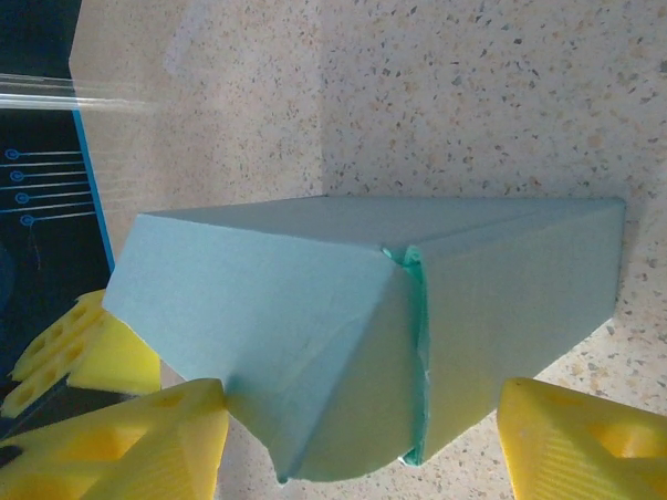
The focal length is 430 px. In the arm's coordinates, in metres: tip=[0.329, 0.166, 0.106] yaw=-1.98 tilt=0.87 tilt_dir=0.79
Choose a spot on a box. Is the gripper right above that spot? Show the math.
Box: pixel (278, 290)
Where the gripper would land: (362, 399)
Offset right in the picture ≈ -0.014 m
Offset up in the picture ≈ 0.023 m
Picture right, in the arm's axes = (cos(yaw), sin(yaw)) = (cos(-1.98), sin(-1.98)) = (-0.398, -0.917)
Picture up, in the arm's axes = (-sin(yaw), cos(yaw)) = (0.917, -0.398)
Move = offset right × picture right + offset up × picture up = -0.014 × (-0.398, -0.917) + 0.023 × (0.917, -0.398) = (0.027, 0.004) m
New position = tip + move = (0.329, 0.166) + (0.027, 0.004) = (0.356, 0.170) m
Distance to move = √(0.027² + 0.004²) = 0.027 m
Lined up (within 0.02 m)? 0.027 ≥ 0.02, so no
